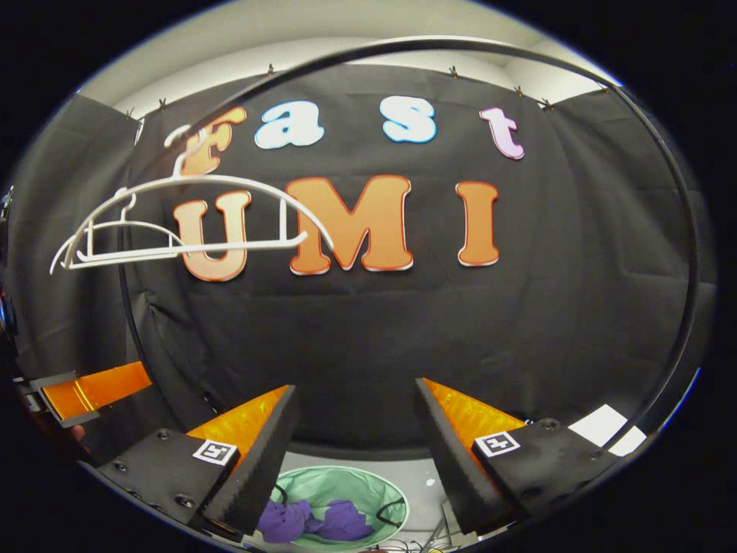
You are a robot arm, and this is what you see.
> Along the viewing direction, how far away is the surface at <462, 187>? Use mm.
722 mm
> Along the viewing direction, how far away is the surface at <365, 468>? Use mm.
774 mm
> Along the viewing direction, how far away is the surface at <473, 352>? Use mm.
805 mm
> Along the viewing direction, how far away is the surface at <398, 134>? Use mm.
686 mm
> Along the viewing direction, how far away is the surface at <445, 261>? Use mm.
751 mm
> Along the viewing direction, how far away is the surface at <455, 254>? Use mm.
750 mm
